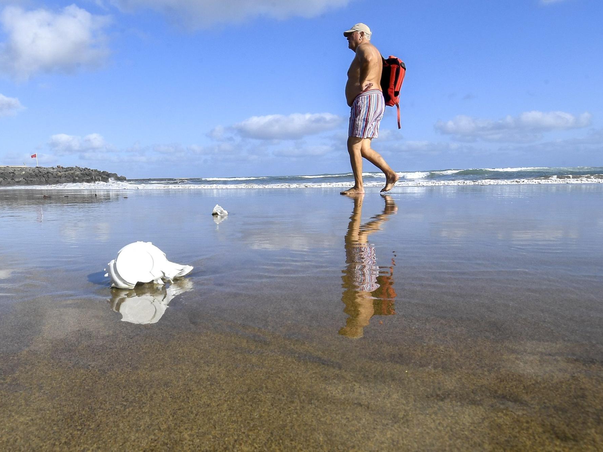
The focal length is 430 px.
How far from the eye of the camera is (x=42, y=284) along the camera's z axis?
7.51ft

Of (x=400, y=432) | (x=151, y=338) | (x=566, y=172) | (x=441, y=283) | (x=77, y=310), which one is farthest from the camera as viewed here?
(x=566, y=172)

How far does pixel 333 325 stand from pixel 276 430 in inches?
25.6

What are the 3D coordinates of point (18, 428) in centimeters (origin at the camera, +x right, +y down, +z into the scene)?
(-67, 48, 99)

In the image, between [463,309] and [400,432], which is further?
[463,309]

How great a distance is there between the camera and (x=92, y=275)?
2.50m

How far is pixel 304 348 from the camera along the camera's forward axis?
1405 mm

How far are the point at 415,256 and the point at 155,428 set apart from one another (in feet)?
7.26

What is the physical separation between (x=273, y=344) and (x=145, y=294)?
3.06 feet

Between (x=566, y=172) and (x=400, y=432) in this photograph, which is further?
(x=566, y=172)

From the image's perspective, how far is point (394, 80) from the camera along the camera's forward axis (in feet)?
23.8

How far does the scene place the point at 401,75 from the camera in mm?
7347

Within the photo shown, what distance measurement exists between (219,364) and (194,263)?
63.0 inches

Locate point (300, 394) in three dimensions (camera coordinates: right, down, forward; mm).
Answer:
(-2, 441, 1122)

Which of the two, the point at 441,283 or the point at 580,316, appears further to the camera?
the point at 441,283

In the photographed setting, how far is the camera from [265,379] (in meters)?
1.20

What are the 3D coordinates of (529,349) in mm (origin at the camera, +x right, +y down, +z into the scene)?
(717, 390, 1370)

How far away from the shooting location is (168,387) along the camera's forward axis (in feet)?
3.83

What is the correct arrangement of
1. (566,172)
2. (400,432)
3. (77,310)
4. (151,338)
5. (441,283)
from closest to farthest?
(400,432)
(151,338)
(77,310)
(441,283)
(566,172)

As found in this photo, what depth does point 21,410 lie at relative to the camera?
1065 mm

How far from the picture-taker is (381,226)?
4468 mm

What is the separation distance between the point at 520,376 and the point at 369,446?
1.75ft

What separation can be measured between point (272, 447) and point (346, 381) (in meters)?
0.31
